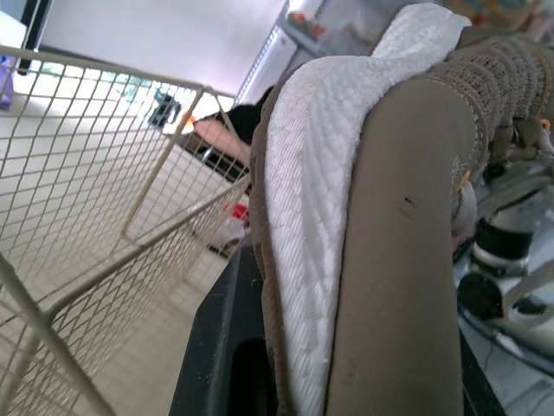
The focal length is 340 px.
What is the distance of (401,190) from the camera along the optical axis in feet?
0.211

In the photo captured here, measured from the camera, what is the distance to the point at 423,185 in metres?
0.067

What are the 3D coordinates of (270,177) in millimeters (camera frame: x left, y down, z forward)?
(2, -5, 64)

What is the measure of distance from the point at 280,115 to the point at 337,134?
0.012 meters

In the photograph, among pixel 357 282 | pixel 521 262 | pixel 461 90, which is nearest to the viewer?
pixel 357 282

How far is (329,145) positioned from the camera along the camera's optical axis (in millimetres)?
68

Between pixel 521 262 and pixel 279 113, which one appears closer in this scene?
pixel 279 113

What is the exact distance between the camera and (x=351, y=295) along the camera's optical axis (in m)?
0.058

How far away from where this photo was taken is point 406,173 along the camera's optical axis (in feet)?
0.220

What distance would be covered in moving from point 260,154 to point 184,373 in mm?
43

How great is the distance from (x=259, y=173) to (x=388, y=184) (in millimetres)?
25

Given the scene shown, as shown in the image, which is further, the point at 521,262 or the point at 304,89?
the point at 521,262

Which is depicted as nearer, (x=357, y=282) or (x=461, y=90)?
(x=357, y=282)

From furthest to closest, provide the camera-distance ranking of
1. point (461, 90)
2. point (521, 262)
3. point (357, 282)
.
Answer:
point (521, 262)
point (461, 90)
point (357, 282)

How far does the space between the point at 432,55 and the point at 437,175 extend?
52 mm

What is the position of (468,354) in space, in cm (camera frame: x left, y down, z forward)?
(-3.5, 2.7, 6.2)

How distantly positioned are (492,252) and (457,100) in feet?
1.211

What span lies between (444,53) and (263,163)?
77 mm

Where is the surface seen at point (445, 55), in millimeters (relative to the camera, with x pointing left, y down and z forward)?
(-51, -46, 104)

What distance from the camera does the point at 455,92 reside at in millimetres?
83

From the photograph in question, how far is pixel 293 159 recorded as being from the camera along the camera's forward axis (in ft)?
0.209

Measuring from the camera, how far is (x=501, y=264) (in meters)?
0.384

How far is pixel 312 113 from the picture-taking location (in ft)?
0.228
